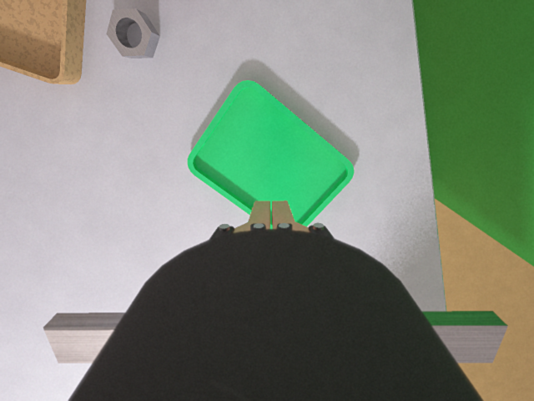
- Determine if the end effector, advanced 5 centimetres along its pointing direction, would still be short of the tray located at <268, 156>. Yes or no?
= Yes
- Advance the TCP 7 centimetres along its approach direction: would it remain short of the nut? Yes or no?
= Yes
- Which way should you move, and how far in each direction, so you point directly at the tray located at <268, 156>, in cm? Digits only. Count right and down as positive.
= -0.2, -0.4
